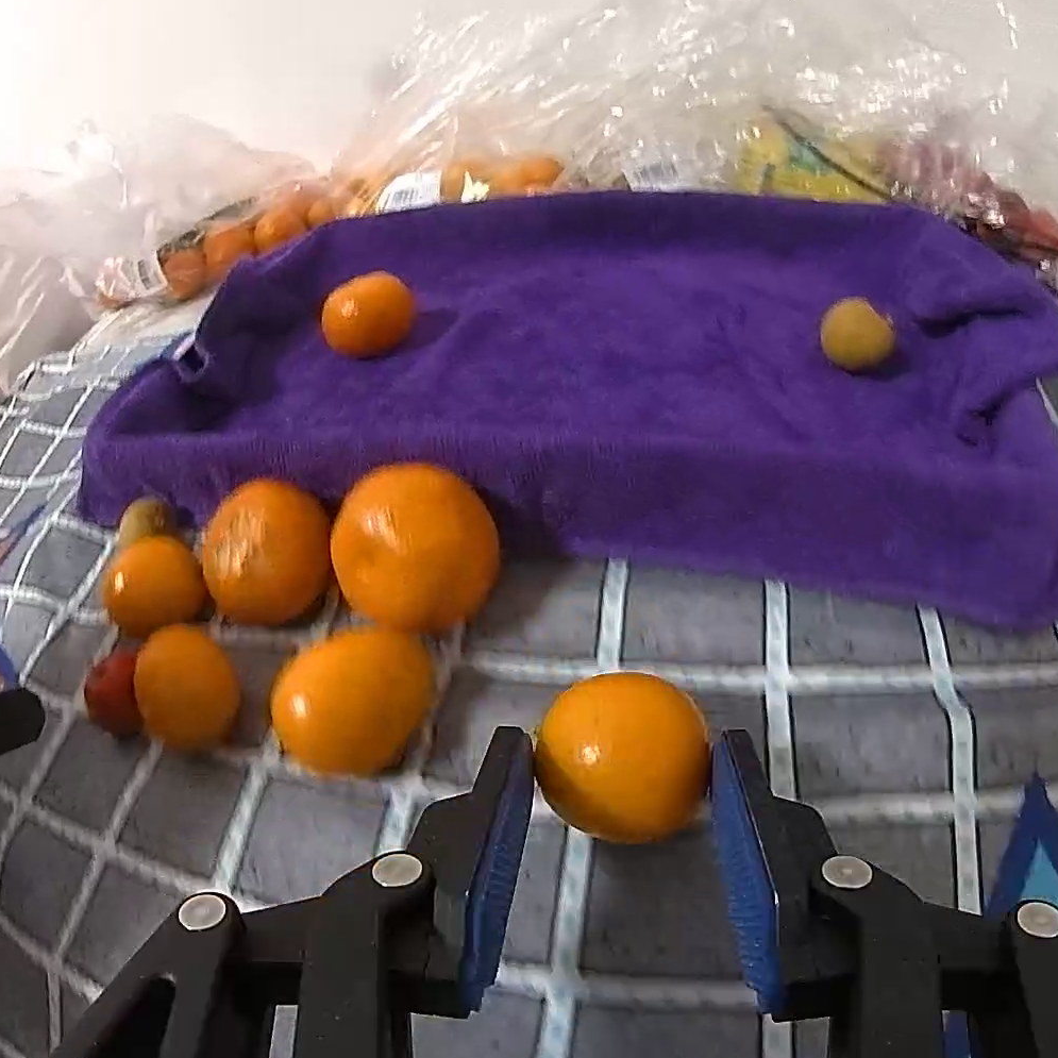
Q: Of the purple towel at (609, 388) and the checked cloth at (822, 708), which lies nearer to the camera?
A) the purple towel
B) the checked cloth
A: B
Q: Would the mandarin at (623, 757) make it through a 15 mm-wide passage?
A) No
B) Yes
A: A
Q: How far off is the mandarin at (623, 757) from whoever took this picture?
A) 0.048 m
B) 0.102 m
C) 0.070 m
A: B
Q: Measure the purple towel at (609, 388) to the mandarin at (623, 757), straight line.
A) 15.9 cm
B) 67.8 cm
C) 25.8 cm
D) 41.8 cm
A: A
